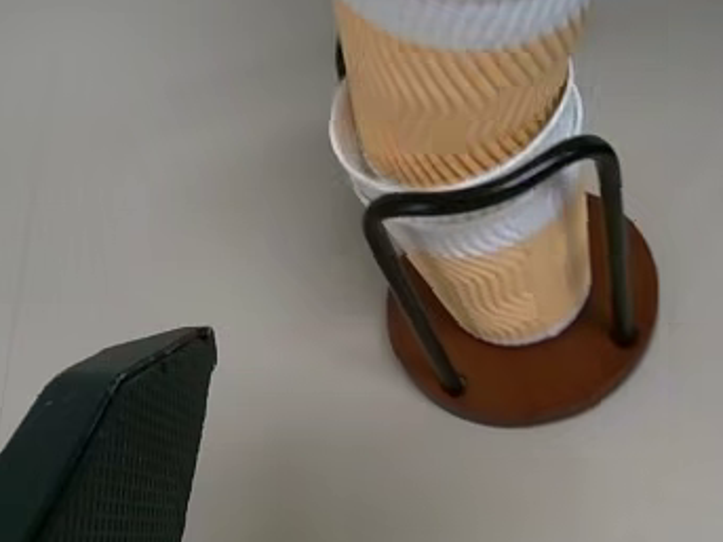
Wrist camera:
Prompt: Depth difference? the point at <138, 188> vs. the point at <534, 281>. A rough figure will do. Spell it out.
Response: Fifteen centimetres

Prompt: Depth difference? the point at <665, 330> vs. the paper cup near <494, 264>. A rough figure will do. Spell it out.
Response: Five centimetres

Prompt: Depth difference? the point at <167, 218> vs. the point at <395, 477>. A rough figure will do. Spell it out.
Response: Nine centimetres

Prompt: Depth difference? the point at <24, 136> vs. the point at <66, 536>. A rough figure will do. Spell it out.
Response: Thirty-eight centimetres

